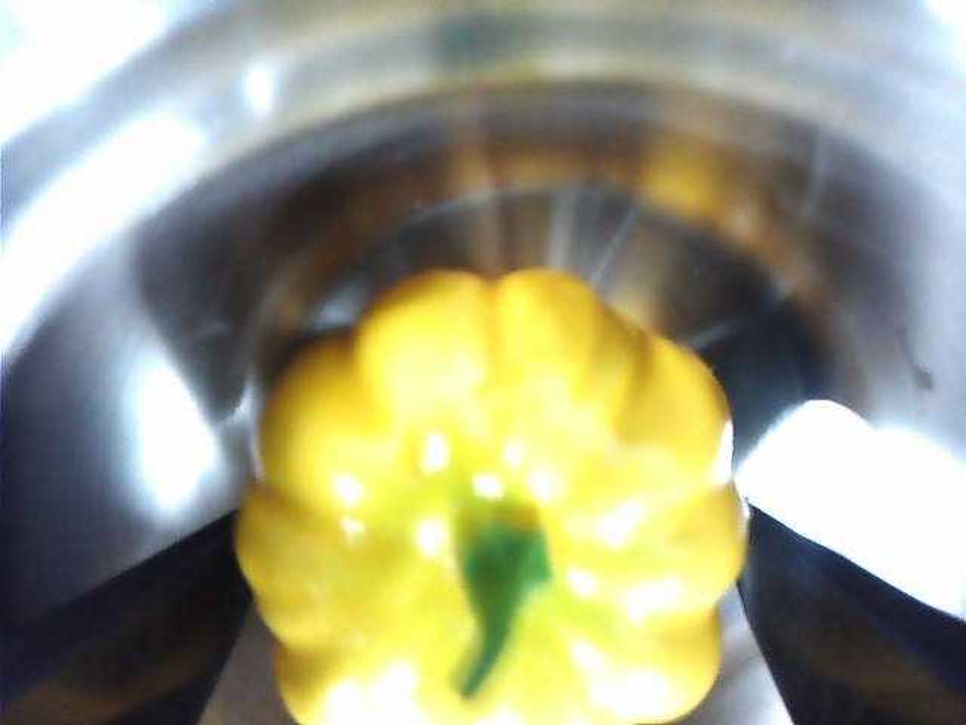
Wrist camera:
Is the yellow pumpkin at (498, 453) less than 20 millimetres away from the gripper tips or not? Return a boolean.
False
